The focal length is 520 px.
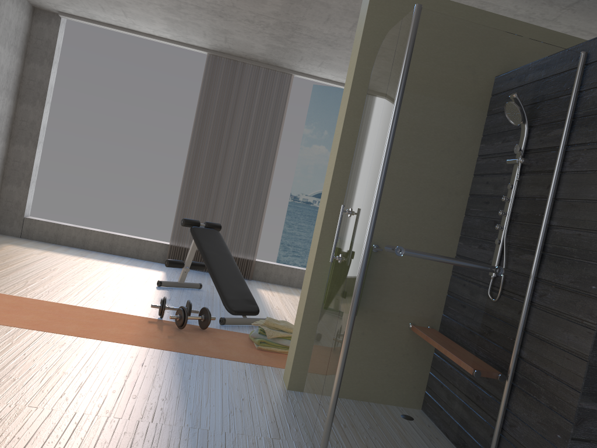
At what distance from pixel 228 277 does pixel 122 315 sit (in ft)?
3.48

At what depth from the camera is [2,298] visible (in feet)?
12.3

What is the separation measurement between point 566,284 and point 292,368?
1626 mm

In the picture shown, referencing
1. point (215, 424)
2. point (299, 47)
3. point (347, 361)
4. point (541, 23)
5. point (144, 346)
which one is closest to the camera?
point (347, 361)

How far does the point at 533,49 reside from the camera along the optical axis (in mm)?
2331

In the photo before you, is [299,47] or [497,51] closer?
[497,51]

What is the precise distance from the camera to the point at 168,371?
120 inches

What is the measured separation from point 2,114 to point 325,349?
522 centimetres

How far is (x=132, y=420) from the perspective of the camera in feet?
7.76

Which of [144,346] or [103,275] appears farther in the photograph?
[103,275]

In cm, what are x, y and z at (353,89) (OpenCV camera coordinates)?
(33, -80, 308)

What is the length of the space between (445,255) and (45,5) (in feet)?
19.0

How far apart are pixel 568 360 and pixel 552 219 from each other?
25.4 inches

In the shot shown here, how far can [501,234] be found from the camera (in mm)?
2371

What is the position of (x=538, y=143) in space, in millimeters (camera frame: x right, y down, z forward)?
(1098, -370, 2367)

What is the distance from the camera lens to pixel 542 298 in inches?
92.7

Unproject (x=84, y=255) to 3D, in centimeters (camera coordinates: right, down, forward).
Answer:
(-254, 37, 613)

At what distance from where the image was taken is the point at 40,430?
2.12 metres

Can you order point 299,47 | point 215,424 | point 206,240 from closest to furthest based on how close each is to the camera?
point 215,424
point 206,240
point 299,47

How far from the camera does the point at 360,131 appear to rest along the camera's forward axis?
9.02 feet

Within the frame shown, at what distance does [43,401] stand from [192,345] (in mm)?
1315

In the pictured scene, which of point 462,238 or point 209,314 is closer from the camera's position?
point 462,238

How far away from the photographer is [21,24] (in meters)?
5.97
